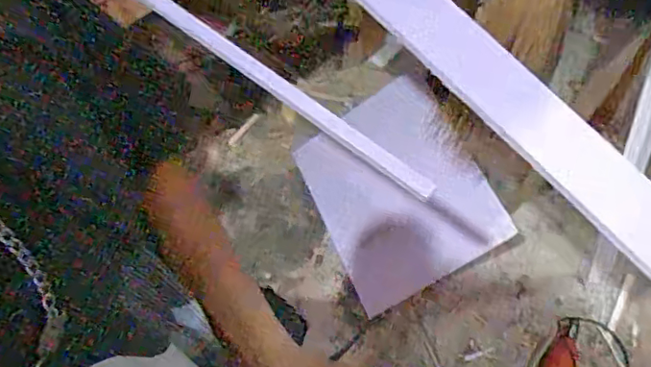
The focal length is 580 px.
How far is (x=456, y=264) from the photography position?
1.385 meters

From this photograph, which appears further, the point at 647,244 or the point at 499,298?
the point at 499,298

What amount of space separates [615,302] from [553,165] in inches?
34.35

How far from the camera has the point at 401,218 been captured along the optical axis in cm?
142.9

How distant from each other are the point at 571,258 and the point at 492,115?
2.841 ft

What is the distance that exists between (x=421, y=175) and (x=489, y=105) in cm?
62.3

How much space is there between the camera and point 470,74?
811 mm

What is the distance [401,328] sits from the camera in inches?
56.52

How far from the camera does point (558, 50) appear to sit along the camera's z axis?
95.6 cm

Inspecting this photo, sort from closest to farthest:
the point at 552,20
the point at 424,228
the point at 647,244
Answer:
1. the point at 647,244
2. the point at 552,20
3. the point at 424,228

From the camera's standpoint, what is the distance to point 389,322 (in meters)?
1.443

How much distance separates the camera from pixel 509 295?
147.1cm

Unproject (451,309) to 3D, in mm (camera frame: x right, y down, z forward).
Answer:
(314, 314, 1450)

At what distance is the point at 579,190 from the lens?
0.761 meters

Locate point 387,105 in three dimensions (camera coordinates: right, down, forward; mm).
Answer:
(155, -195, 1454)

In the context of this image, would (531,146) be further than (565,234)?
No

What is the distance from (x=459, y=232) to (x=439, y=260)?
8.5 centimetres

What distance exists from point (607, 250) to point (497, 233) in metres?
0.354

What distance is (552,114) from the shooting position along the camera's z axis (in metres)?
0.778

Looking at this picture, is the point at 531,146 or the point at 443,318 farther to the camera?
the point at 443,318

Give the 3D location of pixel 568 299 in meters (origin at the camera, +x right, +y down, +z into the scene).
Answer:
(0.609, 0.289, 1.457)

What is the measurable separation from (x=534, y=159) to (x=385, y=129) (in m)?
0.708

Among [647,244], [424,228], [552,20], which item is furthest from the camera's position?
[424,228]
